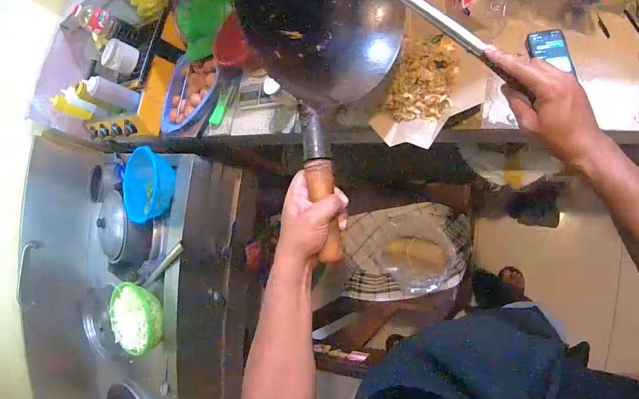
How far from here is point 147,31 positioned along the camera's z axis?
957 millimetres

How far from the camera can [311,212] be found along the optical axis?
438mm

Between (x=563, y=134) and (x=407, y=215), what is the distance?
714mm

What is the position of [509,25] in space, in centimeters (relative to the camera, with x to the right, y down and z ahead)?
(35.7, -33.4, 57.0)

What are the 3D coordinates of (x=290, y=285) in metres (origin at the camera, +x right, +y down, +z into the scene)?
(-0.038, 0.106, 0.441)

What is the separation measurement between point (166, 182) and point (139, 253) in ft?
0.868

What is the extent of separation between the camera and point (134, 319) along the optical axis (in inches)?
37.03

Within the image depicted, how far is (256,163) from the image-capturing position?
1.246 m

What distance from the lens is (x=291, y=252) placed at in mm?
436

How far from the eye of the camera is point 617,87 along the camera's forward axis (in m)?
0.465

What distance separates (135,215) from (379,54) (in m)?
0.879

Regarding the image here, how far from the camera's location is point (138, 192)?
1.026 meters

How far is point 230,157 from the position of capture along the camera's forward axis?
43.83 inches

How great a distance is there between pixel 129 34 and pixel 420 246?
1.089 meters

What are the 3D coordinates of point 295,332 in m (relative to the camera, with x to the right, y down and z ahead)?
(-0.034, 0.164, 0.428)

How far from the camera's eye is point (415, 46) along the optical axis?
0.677 meters
